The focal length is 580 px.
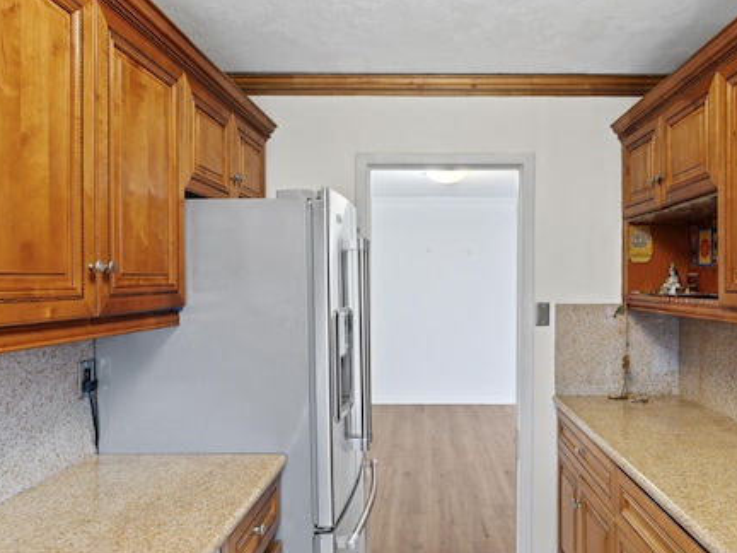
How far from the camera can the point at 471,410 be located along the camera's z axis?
20.7 ft

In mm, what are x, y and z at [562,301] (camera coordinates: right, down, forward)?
(974, 125, 2807)

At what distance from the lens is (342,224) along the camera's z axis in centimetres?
212

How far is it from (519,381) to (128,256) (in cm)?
193

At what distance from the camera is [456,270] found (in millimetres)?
6673

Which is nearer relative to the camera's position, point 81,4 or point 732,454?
point 81,4

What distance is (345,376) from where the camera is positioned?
6.96 ft

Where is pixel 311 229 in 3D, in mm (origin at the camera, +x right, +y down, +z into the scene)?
(-182, -152, 1934)

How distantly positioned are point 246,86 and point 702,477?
253 cm

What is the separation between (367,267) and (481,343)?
14.1ft

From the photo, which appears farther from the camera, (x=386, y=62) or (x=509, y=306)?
(x=509, y=306)

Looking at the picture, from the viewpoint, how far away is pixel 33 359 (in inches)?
70.5

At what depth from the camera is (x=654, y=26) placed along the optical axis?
2212 millimetres

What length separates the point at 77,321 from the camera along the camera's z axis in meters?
1.45

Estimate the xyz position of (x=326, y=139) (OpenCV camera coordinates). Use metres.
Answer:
(-0.20, -0.67, 2.90)

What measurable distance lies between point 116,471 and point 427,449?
3.45m

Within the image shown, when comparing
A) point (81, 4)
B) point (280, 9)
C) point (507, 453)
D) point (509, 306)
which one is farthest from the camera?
point (509, 306)

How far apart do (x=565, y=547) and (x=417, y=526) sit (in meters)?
1.02

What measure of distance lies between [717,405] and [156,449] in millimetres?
2262

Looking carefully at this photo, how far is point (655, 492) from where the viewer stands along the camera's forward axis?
150 centimetres

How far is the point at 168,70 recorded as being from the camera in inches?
74.1

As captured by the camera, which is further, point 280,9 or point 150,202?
point 280,9

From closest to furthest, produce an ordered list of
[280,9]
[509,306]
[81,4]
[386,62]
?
[81,4] → [280,9] → [386,62] → [509,306]
